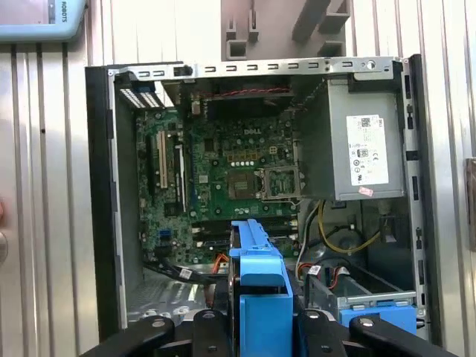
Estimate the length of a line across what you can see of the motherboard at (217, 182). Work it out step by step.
Real size ≈ 24.6 cm
Opposite edges: (139, 185), (300, 179)
Apparent size = √((300 - 139)² + (185 - 179)²) = 161 px
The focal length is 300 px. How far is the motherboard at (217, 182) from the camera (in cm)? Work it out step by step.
Distance = focal length × real size / apparent size = 300 × 24.6 / 161 = 45.8 cm
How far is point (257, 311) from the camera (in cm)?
11.3
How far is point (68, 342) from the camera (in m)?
0.459
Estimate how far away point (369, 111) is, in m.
0.330
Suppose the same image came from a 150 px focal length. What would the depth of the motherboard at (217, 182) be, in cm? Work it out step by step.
Distance = focal length × real size / apparent size = 150 × 24.6 / 161 = 22.9 cm
